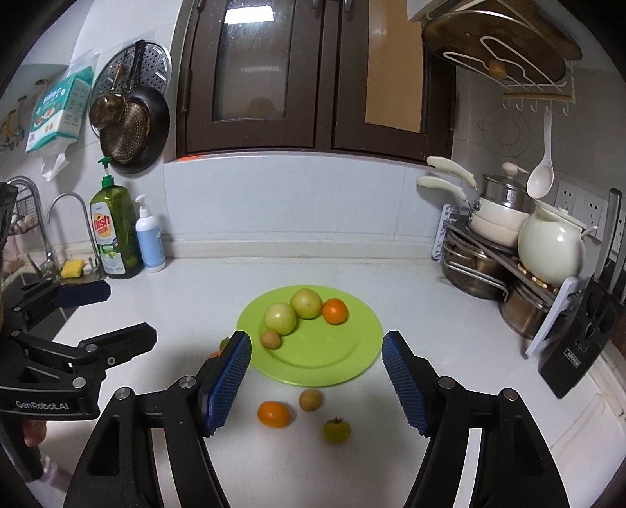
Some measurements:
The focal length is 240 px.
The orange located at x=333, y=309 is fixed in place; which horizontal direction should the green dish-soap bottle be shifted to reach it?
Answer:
Right.
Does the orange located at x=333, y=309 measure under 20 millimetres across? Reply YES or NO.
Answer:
NO.
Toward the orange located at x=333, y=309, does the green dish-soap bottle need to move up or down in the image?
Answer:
Down.
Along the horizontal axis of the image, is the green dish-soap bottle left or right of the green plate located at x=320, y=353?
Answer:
Left.
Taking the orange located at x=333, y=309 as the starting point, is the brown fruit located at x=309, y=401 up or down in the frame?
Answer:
Down.
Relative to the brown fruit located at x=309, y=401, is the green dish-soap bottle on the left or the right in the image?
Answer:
Left.
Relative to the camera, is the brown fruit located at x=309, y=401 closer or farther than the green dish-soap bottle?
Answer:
Closer.
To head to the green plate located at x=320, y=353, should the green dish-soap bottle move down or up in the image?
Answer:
Down.
